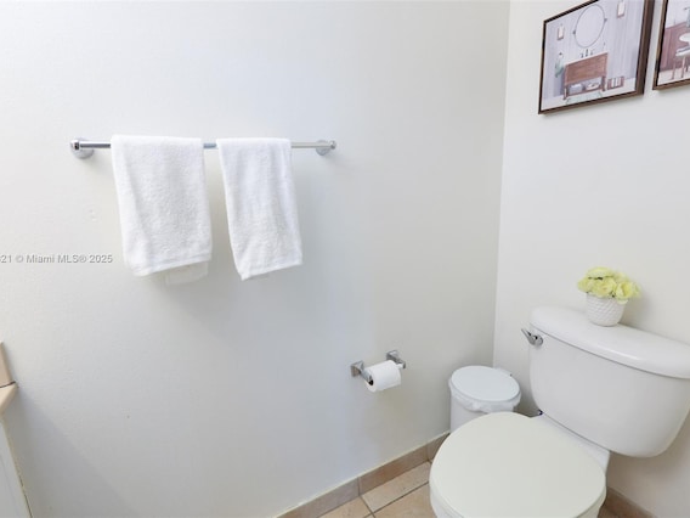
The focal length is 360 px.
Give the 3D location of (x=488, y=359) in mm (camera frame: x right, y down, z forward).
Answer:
(682, 474, 1711)

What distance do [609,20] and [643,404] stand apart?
45.1 inches

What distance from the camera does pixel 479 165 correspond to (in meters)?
1.47

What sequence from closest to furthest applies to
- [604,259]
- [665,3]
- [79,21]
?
[79,21], [665,3], [604,259]

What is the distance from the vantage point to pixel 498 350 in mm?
1694

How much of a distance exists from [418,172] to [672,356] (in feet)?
3.01

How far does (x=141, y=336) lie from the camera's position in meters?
0.98

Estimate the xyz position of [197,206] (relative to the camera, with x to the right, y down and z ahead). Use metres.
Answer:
(-0.36, -0.13, 0.88)

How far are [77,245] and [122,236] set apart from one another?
0.38 feet

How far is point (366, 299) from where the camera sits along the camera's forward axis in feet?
4.31

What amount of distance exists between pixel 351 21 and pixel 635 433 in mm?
1478

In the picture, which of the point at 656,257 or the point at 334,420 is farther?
the point at 334,420

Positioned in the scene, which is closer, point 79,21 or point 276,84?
point 79,21

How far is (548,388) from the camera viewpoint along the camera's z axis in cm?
123

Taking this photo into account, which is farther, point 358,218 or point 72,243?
point 358,218

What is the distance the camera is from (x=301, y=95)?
1075mm

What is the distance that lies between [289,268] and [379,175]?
45cm

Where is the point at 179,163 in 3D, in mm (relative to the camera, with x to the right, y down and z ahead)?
(-392, -225, 854)

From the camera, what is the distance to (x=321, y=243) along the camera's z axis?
118 cm

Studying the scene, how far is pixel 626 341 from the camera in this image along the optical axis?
1067 mm

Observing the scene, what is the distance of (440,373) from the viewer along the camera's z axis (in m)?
1.58

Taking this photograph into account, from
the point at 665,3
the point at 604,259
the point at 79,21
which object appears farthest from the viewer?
the point at 604,259

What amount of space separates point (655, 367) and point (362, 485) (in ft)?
3.66
